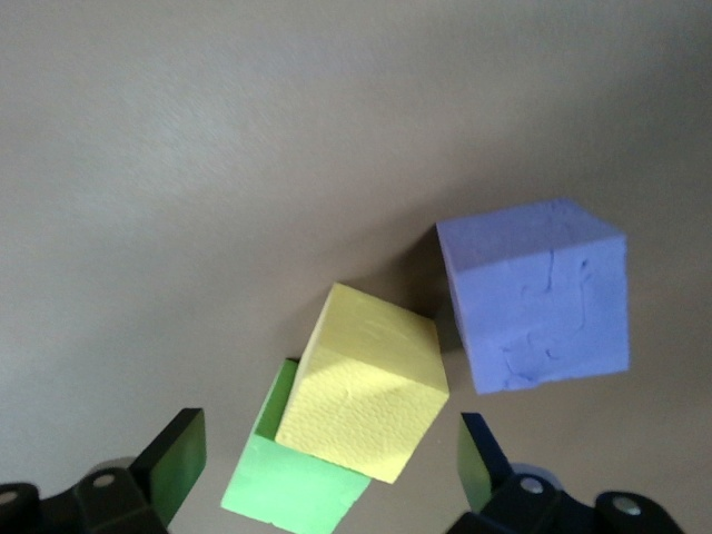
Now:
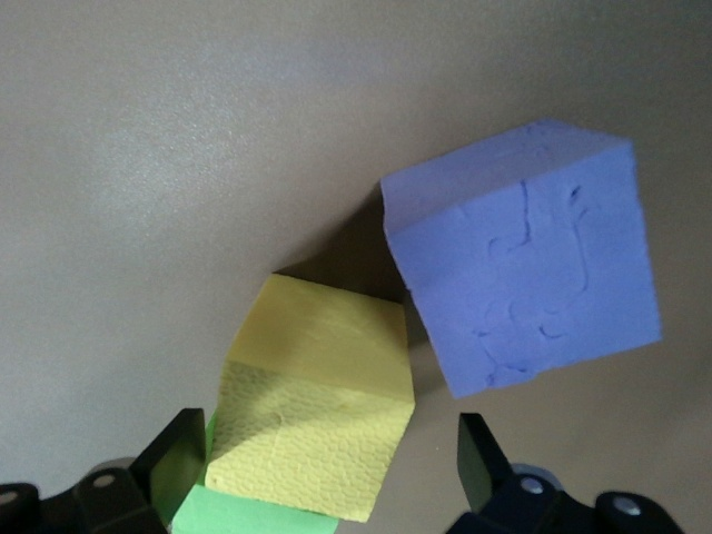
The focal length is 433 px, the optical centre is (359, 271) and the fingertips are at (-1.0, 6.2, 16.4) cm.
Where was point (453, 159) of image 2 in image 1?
[496, 219]
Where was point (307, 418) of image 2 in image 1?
[368, 396]
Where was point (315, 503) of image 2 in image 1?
[357, 463]
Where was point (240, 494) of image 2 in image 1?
[301, 450]
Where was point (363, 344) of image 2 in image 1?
[409, 347]
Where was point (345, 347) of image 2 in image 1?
[398, 347]
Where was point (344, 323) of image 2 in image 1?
[394, 329]
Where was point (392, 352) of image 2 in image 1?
[430, 355]
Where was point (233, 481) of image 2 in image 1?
[298, 438]
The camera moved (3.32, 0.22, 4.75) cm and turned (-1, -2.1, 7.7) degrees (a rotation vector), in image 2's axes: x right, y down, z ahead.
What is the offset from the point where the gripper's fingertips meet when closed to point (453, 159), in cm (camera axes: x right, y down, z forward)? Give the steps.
Same point in image 1: (496, 219)
Lens distortion: small
With the camera's turn undone = (496, 219) rotated by (1, 2.1, -7.7) degrees = (505, 191)
Parallax in x = 505 − 453 = 52 px
Pixels from centre = 505 − 359 = 146 px
Depth = (focal length × move right − pixels from centre × move ahead) / parallax = (433 × 3.32 − 146 × 4.75) / 52 = (1437.56 − 693.5) / 52 = 744.06 / 52 = 14.3 cm
Right of the camera = (x − centre x) × depth / focal length = (453 − 359) × 14.3 / 433 = 3.1 cm
Down from the camera = (y − centre y) × depth / focal length = (159 − 271) × 14.3 / 433 = -3.7 cm
Offset = (right, down, depth) − fingertips = (3.1, -3.7, 14.3) − (-1.0, 6.2, 16.4) = (4.1, -9.9, -2.1) cm
Would the fingertips close on that exact spot? no
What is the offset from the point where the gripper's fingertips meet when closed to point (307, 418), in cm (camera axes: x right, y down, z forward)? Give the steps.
Same point in image 1: (368, 396)
Lens distortion: small
With the camera's turn undone = (368, 396) rotated by (1, 2.1, -7.7) degrees = (400, 385)
Parallax in x = 400 − 307 = 93 px
Pixels from centre = 400 − 359 = 41 px
Depth = (focal length × move right − pixels from centre × move ahead) / parallax = (433 × 3.32 − 41 × 4.75) / 93 = (1437.56 − 194.75) / 93 = 1242.81 / 93 = 13.4 cm
Right of the camera = (x − centre x) × depth / focal length = (307 − 359) × 13.4 / 433 = -1.6 cm
Down from the camera = (y − centre y) × depth / focal length = (418 − 271) × 13.4 / 433 = 4.5 cm
Offset = (right, down, depth) − fingertips = (-1.6, 4.5, 13.4) − (-1.0, 6.2, 16.4) = (-0.6, -1.7, -3.0) cm
Would the fingertips close on that exact spot? no
